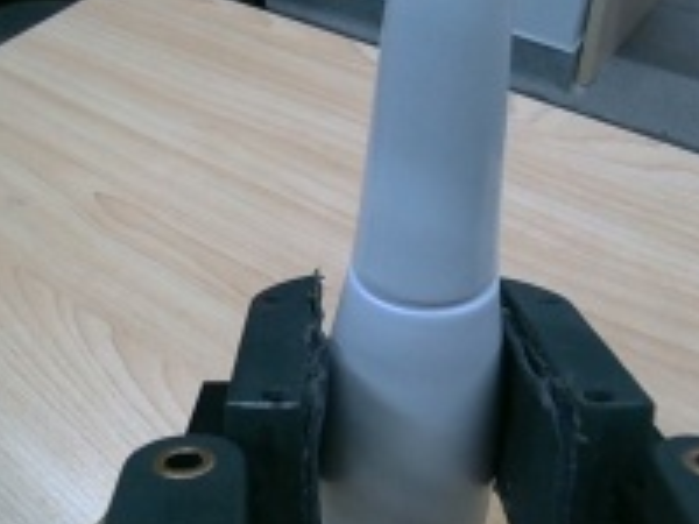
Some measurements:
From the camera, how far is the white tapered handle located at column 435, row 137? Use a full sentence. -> From where the picture was taken, the white tapered handle located at column 435, row 137 is about 7.8 centimetres away.
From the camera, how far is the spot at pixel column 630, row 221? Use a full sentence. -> From where the picture was taken, the spot at pixel column 630, row 221 is about 33.9 centimetres away.
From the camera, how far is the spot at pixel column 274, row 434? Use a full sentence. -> From where the picture was taken, the spot at pixel column 274, row 434 is about 7.4 centimetres away.
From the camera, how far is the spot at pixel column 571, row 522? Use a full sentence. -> From where the picture was taken, the spot at pixel column 571, row 522 is about 7.5 centimetres away.
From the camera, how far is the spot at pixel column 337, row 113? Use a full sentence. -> From where the picture was taken, the spot at pixel column 337, row 113 is about 40.4 centimetres away.
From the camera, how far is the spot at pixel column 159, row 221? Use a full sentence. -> From where the picture was taken, the spot at pixel column 159, row 221 is about 35.0 centimetres away.
